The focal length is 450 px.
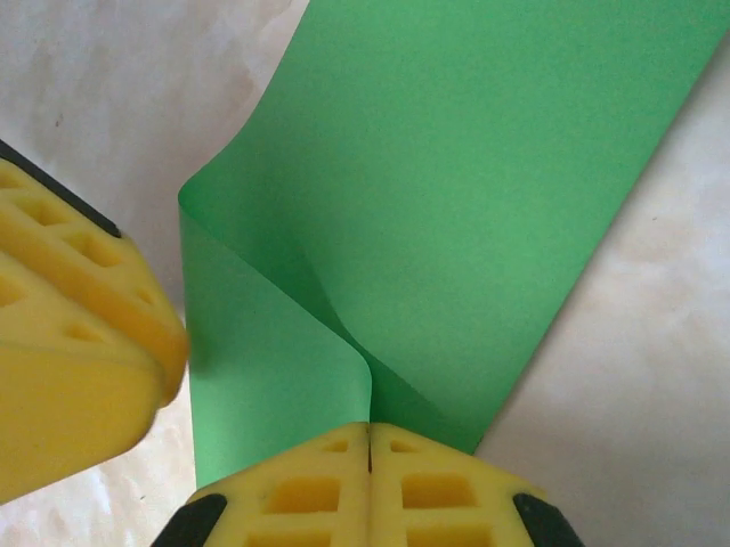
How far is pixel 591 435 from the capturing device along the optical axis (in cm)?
7.8

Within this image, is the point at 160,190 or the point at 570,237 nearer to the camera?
the point at 570,237

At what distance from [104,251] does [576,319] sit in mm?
94

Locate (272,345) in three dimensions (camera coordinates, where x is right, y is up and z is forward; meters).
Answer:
(-0.022, -0.016, 0.108)

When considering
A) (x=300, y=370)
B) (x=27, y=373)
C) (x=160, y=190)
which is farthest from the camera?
(x=160, y=190)

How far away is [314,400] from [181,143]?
9.5 cm

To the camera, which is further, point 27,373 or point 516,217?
point 516,217

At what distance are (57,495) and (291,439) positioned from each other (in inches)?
3.96

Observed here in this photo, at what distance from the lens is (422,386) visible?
92 millimetres

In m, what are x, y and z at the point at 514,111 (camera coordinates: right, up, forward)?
(0.031, 0.035, 0.093)

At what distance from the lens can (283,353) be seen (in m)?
0.106

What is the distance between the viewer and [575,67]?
0.291ft

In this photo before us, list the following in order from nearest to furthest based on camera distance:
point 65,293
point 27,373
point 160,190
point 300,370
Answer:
point 27,373 → point 65,293 → point 300,370 → point 160,190

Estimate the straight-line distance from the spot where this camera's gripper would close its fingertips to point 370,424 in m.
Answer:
0.008

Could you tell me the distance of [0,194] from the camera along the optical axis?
81 mm

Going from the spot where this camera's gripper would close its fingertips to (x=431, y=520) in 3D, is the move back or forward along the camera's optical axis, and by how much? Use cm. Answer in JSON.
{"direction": "back", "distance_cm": 3.5}

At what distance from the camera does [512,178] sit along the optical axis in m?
0.091

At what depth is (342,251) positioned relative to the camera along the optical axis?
0.345 ft

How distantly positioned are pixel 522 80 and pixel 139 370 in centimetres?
9.1

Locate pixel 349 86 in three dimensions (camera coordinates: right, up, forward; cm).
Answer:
(-0.4, 4.9, 11.4)

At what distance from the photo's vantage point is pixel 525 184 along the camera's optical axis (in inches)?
3.53

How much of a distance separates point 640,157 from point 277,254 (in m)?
0.081

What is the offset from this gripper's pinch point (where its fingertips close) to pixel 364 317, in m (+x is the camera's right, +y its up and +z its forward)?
(-0.001, 0.027, 0.007)

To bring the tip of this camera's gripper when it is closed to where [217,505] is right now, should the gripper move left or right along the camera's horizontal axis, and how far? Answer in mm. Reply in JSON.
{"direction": "left", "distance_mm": 21}

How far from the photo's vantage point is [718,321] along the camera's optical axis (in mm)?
72
